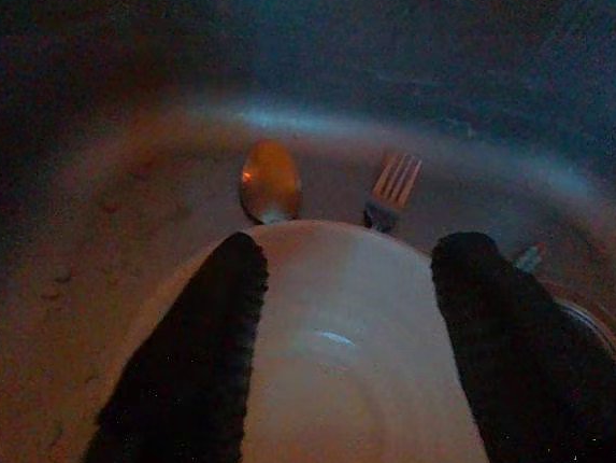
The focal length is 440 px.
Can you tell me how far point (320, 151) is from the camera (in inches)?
11.81

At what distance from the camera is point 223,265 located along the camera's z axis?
0.289ft

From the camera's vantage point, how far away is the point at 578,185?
314mm

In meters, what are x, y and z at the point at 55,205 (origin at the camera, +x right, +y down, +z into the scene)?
(-0.132, -0.014, 0.227)

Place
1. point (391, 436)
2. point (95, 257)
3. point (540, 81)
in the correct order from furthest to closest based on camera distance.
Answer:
point (540, 81) → point (95, 257) → point (391, 436)

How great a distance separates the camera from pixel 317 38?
0.257 meters

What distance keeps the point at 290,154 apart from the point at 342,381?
0.161 m

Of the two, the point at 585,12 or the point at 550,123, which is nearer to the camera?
the point at 585,12

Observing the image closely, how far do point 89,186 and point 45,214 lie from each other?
2.9 cm

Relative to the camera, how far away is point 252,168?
284 millimetres

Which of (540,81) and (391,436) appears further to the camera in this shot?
(540,81)

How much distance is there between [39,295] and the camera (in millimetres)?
207

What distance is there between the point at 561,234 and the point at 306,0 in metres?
0.236

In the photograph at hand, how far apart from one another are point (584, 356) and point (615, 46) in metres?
0.272

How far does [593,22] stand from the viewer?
0.246 m

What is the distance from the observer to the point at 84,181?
241 mm

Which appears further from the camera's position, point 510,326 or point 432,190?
point 432,190

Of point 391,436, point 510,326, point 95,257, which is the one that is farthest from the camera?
point 95,257

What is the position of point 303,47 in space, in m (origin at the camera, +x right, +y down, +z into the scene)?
(-0.003, -0.111, 0.261)

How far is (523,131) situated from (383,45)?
12.3cm

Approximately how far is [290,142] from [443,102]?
10.7 centimetres

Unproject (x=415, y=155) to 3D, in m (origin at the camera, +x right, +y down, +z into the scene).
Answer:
(0.077, -0.054, 0.309)

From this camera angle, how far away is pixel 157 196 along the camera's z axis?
0.865 feet
